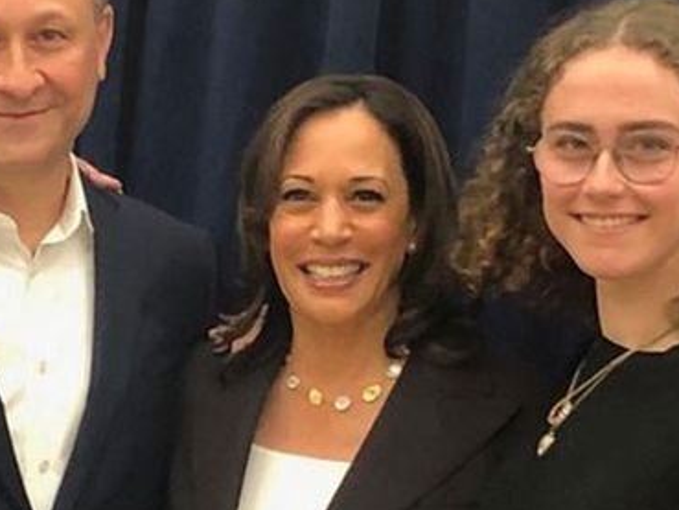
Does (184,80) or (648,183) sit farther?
(184,80)

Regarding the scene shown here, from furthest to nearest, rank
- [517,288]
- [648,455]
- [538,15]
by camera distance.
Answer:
1. [538,15]
2. [517,288]
3. [648,455]

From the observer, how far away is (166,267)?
72.0 inches

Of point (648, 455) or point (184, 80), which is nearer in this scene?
point (648, 455)

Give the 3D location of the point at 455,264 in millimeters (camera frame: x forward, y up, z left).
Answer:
(1736, -11, -126)

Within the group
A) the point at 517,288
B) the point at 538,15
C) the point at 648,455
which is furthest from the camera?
the point at 538,15

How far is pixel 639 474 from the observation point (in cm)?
147

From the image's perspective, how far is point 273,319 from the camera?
74.0 inches

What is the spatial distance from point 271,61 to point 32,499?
81cm

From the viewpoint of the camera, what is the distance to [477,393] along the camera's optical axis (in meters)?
1.75

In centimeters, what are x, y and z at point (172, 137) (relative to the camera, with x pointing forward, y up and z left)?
(220, 17, 24)

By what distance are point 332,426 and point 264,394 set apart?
0.28 feet

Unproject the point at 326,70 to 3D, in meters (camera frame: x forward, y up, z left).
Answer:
(2.15, 0.25, 0.02)

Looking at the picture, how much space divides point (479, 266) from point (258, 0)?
2.01ft

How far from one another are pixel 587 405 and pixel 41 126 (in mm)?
650

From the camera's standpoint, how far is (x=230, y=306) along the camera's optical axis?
215 cm

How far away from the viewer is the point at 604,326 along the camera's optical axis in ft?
5.36

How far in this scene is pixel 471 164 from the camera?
2.15 metres

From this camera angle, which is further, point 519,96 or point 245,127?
point 245,127

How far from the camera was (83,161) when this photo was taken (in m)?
2.14

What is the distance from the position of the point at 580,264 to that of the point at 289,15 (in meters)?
0.78

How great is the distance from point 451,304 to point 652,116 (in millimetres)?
403

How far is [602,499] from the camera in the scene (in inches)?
58.2
